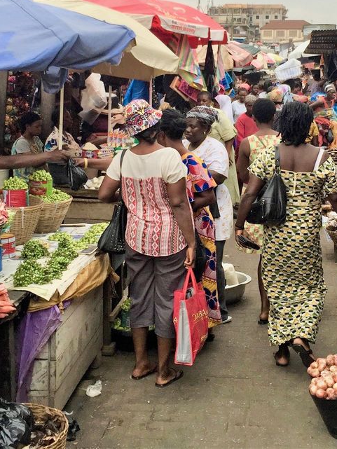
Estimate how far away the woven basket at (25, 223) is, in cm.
553.5
